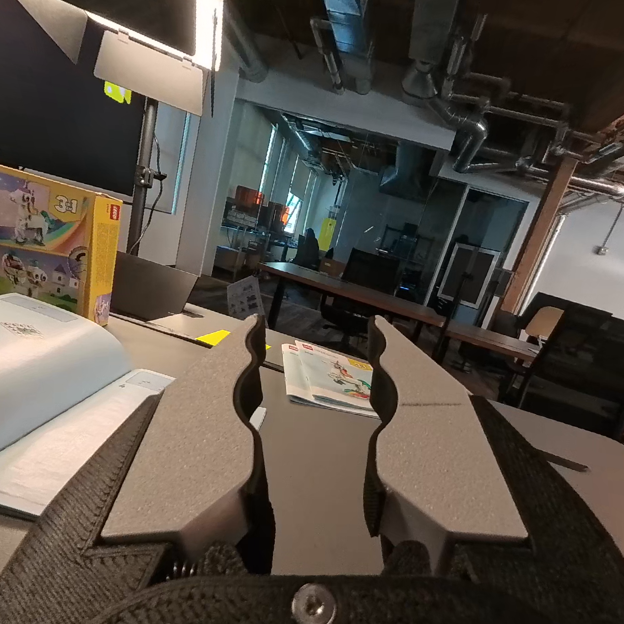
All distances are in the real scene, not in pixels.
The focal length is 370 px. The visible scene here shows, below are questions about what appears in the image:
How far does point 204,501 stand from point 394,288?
3144 millimetres

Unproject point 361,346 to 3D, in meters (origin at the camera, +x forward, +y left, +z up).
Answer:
(3.186, -0.437, -0.332)

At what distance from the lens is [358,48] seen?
3836 millimetres

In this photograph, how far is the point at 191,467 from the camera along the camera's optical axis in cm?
7.2

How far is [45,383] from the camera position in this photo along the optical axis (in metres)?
0.242

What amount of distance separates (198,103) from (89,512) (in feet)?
2.608

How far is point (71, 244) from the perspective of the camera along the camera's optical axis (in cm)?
38.0

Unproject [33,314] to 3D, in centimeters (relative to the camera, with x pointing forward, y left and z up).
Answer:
(30.0, 22.2, -0.5)

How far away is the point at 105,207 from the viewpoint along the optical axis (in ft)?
1.282

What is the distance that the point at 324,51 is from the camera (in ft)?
13.661

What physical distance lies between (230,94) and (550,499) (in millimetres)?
5838

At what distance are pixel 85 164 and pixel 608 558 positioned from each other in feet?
5.262

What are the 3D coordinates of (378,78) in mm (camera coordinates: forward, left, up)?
(4748, -807, 2730)

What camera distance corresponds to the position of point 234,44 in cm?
440.6

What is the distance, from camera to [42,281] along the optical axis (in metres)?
0.387

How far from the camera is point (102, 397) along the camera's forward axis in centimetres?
27.6
